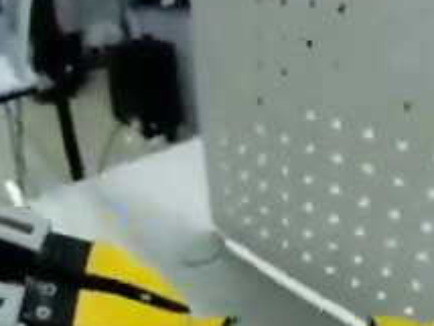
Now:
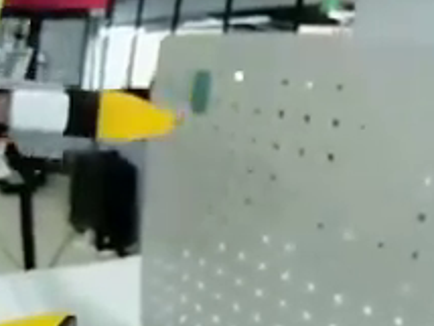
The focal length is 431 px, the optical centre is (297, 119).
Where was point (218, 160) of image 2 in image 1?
[292, 5]
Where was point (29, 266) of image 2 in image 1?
[77, 175]
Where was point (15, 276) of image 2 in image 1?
[63, 190]
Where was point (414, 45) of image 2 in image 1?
out of view
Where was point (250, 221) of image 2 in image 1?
[347, 78]
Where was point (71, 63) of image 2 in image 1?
out of view
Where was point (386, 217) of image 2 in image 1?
out of view
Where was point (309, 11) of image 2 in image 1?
out of view
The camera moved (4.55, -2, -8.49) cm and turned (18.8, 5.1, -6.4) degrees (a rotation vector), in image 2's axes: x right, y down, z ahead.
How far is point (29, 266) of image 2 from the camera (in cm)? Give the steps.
Match in image 1: (77, 175)
Lens distortion: too large to triangulate
Estimated depth: about 85.2 cm
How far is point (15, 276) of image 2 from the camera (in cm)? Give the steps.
Match in image 1: (63, 190)
Lens distortion: too large to triangulate
Estimated depth: about 53.2 cm
